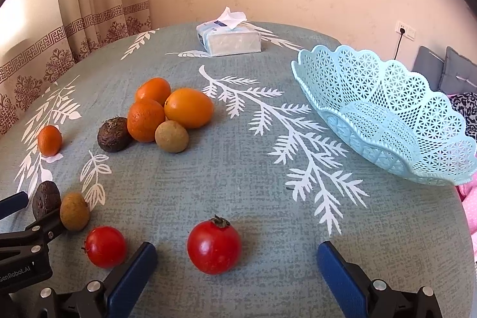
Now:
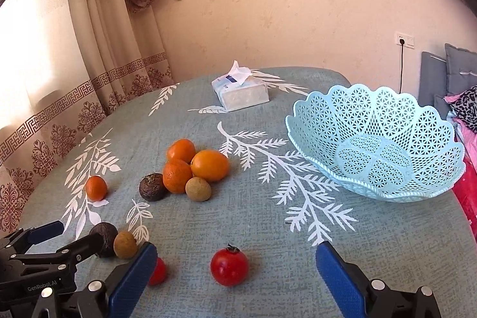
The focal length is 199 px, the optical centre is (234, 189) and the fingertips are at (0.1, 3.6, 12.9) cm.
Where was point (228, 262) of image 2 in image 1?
[214, 241]
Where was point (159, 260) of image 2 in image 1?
[117, 233]
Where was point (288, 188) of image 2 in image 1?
[287, 145]
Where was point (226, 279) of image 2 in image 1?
[211, 266]
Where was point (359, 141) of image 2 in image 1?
[365, 108]
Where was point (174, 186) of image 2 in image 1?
[141, 132]
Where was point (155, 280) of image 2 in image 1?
[112, 261]
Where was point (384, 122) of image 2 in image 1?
[391, 96]
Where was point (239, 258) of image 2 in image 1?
[229, 236]
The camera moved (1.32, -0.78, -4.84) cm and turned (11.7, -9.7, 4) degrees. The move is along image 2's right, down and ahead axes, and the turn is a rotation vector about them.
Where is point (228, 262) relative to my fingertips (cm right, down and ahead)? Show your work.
Same point in image 1: (214, 241)
Lens distortion: small
With the camera's turn undone = (214, 241) rotated by (-11.7, 9.7, -4) degrees = (253, 288)
Disparity in y = 288 - 262 = 26 px
Pixels from centre = 288 - 189 = 99 px
Depth = (focal length × move down - pixels from centre × move ahead) / disparity = (199 × (-0.78) - 99 × (-4.84)) / 26 = (-155.22 - (-479.16)) / 26 = 323.94 / 26 = 12.5 cm
Right of the camera ≈ -0.4 cm
Down from the camera ≈ 4.8 cm
From the fingertips = (right, down, depth) - fingertips = (-0.4, 4.8, 12.5) - (0.1, 3.6, 12.9) = (-0.5, 1.2, -0.4) cm
Between the fingers? maybe
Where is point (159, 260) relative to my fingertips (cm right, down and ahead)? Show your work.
Same point in image 1: (117, 233)
Lens distortion: too large to triangulate
Depth ≈ 15.3 cm
Right of the camera ≈ -6.4 cm
Down from the camera ≈ 6.0 cm
From the fingertips = (right, down, depth) - fingertips = (-6.4, 6.0, 15.3) - (0.1, 3.6, 12.9) = (-6.5, 2.4, 2.4) cm
Between the fingers? no
